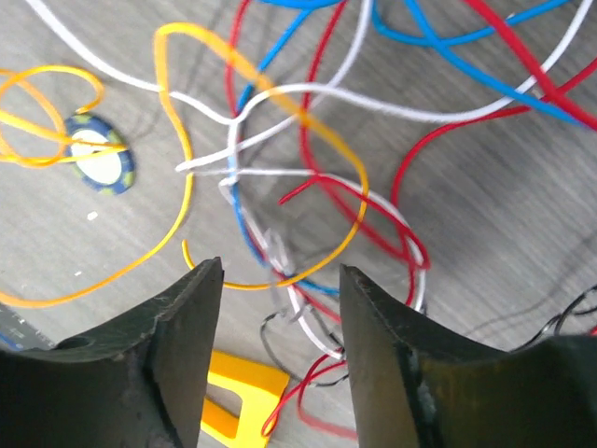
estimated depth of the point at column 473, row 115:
11 centimeters.
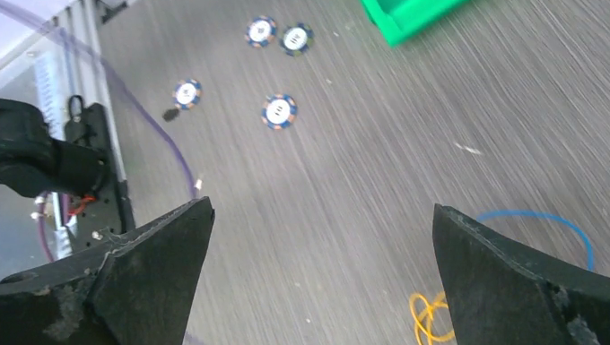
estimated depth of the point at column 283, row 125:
42 centimeters.
